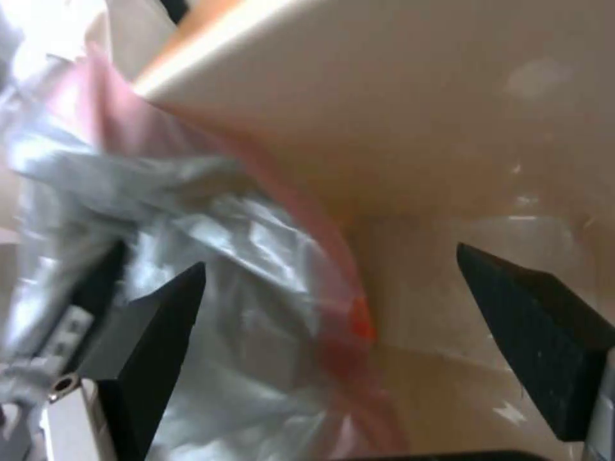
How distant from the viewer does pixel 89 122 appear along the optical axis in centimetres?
11.4

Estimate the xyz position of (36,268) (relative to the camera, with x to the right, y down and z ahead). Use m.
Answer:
(-0.144, 0.015, 0.164)

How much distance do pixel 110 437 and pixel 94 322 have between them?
125mm

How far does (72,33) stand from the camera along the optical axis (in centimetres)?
45.9

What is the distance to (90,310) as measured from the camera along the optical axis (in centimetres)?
17.2

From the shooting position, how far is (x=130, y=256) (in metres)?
0.177

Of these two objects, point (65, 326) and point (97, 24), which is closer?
point (65, 326)

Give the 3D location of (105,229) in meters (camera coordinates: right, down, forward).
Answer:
(-0.111, -0.001, 0.170)

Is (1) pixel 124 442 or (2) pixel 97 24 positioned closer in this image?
(1) pixel 124 442

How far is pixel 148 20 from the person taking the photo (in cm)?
56.5

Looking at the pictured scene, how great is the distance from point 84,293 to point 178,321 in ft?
0.353

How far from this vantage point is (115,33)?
1.663 ft

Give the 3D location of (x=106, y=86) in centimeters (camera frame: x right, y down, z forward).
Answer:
(-7.6, -4.1, 11.6)

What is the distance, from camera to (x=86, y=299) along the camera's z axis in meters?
0.172

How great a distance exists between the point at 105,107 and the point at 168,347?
7.3 centimetres

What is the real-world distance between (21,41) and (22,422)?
49.8 centimetres

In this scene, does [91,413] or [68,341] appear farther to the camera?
[68,341]

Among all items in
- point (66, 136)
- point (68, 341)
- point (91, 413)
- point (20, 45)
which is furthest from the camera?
point (20, 45)

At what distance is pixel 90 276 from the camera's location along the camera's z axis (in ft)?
0.568

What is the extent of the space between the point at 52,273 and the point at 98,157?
7.9 centimetres

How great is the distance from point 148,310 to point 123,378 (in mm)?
22

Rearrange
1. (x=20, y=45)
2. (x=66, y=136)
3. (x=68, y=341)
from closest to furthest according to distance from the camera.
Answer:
(x=66, y=136)
(x=68, y=341)
(x=20, y=45)

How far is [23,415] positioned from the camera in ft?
0.484
